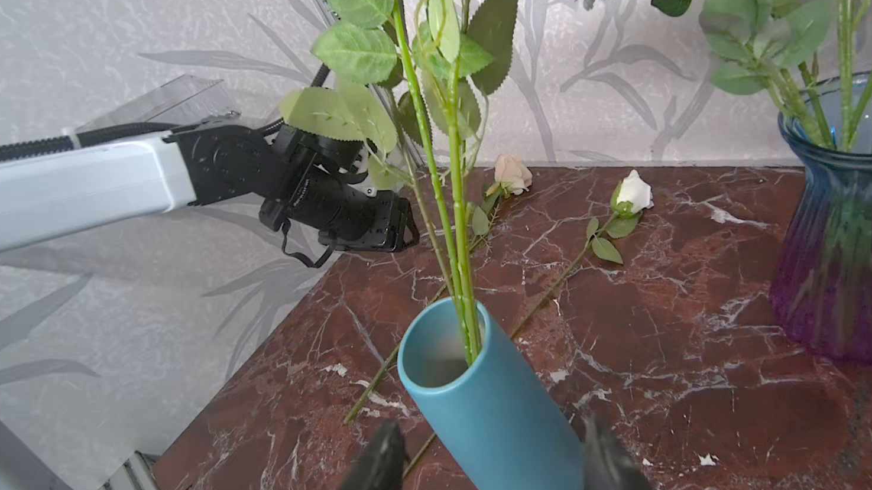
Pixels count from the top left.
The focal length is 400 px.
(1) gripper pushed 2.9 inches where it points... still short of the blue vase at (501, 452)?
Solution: Yes.
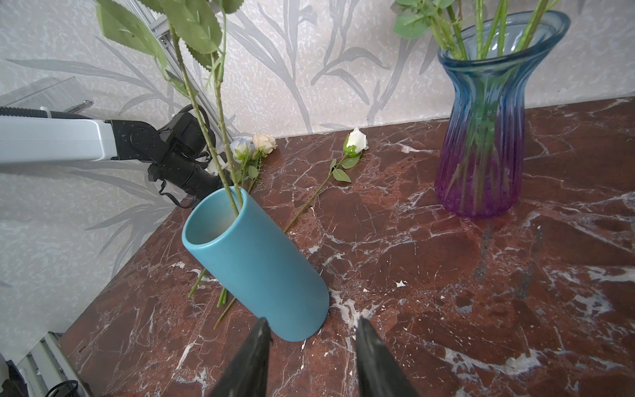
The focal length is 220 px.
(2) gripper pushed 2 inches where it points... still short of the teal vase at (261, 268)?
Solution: Yes.
